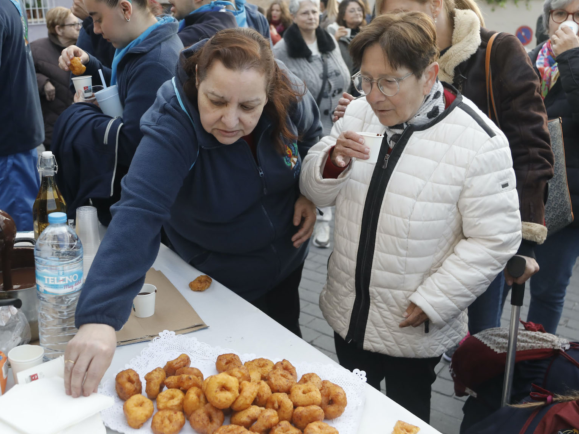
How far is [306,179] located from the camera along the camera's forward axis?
2.07 meters

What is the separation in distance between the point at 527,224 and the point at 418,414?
0.83m

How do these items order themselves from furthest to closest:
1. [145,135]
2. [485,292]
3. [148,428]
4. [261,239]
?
[485,292] > [261,239] > [145,135] > [148,428]

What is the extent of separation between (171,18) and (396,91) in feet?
4.69

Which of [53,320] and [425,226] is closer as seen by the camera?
[53,320]

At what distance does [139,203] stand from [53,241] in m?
0.25

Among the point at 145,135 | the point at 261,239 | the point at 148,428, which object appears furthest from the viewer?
the point at 261,239

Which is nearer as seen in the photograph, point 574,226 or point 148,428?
point 148,428

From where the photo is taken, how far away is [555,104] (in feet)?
9.58

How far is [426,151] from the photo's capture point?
1880 millimetres

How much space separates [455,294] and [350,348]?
0.48m

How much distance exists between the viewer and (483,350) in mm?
2093

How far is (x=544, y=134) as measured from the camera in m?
2.21

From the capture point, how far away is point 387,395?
2278 mm

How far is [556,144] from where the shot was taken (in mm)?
2602

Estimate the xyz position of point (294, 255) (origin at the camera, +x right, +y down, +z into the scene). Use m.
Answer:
(0.02, 0.15, 2.26)

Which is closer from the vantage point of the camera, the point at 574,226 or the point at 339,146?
the point at 339,146

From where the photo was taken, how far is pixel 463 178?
6.05 feet

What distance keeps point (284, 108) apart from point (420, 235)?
0.63 meters

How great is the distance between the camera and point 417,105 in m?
1.88

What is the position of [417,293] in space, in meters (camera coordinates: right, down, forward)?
(0.43, 0.25, 1.91)

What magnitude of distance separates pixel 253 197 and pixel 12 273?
2.70 ft

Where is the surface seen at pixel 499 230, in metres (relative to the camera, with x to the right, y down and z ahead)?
(0.68, 0.05, 1.87)
